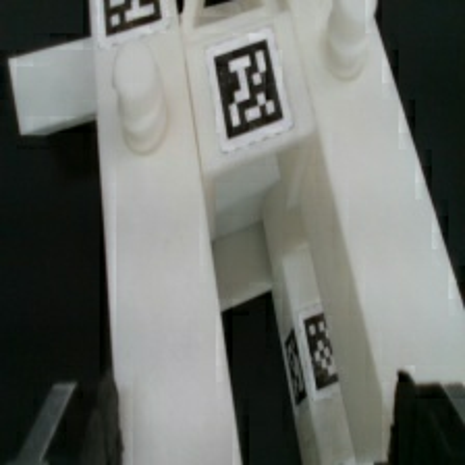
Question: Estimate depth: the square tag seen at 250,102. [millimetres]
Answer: I'd estimate 133 millimetres.

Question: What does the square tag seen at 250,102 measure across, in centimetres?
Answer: I'd put it at 2.9 centimetres.

